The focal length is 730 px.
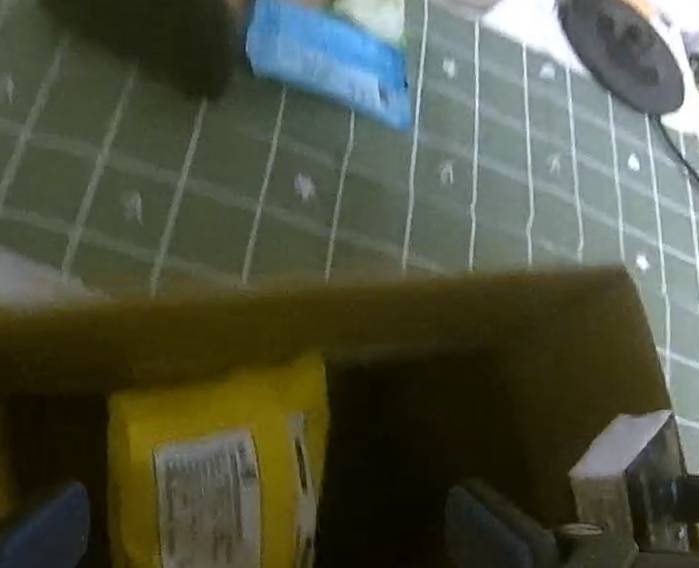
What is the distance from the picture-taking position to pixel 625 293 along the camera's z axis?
0.278 metres

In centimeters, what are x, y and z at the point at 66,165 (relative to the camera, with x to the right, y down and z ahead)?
(-15.1, -6.5, 36.4)

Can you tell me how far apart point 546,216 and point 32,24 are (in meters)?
0.362

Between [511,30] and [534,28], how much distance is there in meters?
0.031

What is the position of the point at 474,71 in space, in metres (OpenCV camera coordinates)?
(0.096, -0.159, 0.522)

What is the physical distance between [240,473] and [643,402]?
0.161 metres

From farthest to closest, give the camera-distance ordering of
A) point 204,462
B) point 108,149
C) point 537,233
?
point 537,233
point 108,149
point 204,462

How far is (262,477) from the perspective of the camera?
0.235 metres

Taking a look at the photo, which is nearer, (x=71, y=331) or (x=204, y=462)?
(x=71, y=331)

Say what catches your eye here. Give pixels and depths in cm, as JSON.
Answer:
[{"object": "yellow tissue pack", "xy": [220, 512], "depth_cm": 22.8}, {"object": "open cardboard box", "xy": [294, 303], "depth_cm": 22.0}]

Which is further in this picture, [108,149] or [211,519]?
[108,149]

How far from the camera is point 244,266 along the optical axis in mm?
388

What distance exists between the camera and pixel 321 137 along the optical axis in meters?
0.439

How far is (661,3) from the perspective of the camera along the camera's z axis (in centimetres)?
74.4

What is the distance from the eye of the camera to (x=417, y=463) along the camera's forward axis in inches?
14.20

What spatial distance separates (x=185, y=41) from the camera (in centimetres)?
38.4

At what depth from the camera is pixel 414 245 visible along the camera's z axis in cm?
43.9
